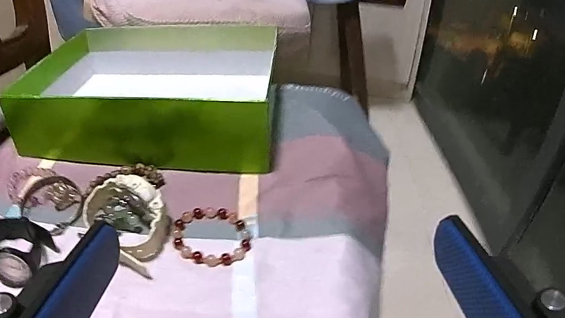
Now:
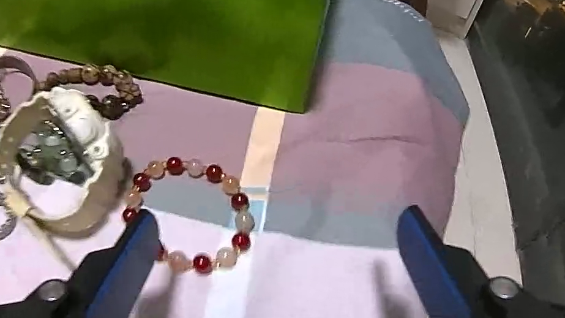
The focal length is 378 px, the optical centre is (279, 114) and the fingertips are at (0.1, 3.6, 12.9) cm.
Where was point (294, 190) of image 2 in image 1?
[272, 214]
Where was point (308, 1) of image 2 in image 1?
[257, 107]
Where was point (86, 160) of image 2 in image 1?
[148, 212]
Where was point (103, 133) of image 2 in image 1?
[157, 194]
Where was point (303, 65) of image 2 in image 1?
[262, 145]
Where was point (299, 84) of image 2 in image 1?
[262, 156]
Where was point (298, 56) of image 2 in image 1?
[258, 140]
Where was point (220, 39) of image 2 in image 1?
[203, 137]
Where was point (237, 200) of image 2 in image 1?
[239, 225]
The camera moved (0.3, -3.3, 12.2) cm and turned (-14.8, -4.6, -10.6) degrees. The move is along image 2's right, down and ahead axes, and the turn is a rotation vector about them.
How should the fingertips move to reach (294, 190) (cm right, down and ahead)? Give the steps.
In image 1: (272, 214)
Lens distortion: small
With the camera's turn undone = (272, 214) rotated by (14.8, 4.6, 10.6) degrees = (293, 115)
Disparity in y = 115 - 190 = -75 px
Pixels from centre = 115 - 114 = 1 px
Depth = (focal length * move down - pixels from centre * move ahead) / disparity = (378 * (-3.3) - 1 * 12.2) / (-75) = (-1247.4 - 12.2) / (-75) = -1259.6 / (-75) = 16.8 cm
Right of the camera = (x - centre x) * depth / focal length = (294 - 279) * 16.8 / 378 = 0.7 cm
Down from the camera = (y - centre y) * depth / focal length = (190 - 114) * 16.8 / 378 = 3.4 cm
From the fingertips = (right, down, depth) - fingertips = (0.7, 3.4, 16.8) - (0.1, 3.6, 12.9) = (0.6, -0.2, 3.9) cm
Between the fingers? no
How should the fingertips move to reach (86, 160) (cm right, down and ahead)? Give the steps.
In image 1: (148, 212)
Lens distortion: significant, but it mostly cancels in the depth
With the camera's turn undone = (148, 212) rotated by (14.8, 4.6, 10.6) degrees = (178, 90)
Disparity in x = 178 - 86 = 92 px
Pixels from centre = 178 - 279 = -101 px
Depth = (focal length * move right - pixels from centre * move ahead) / disparity = (378 * 0.3 - (-101) * 12.2) / 92 = (113.4 - (-1232.2)) / 92 = 1345.6 / 92 = 14.6 cm
Right of the camera ≈ -8.3 cm
Down from the camera ≈ 2.0 cm
From the fingertips = (right, down, depth) - fingertips = (-8.3, 2.0, 14.6) - (0.1, 3.6, 12.9) = (-8.4, -1.6, 1.7) cm
Between the fingers? no
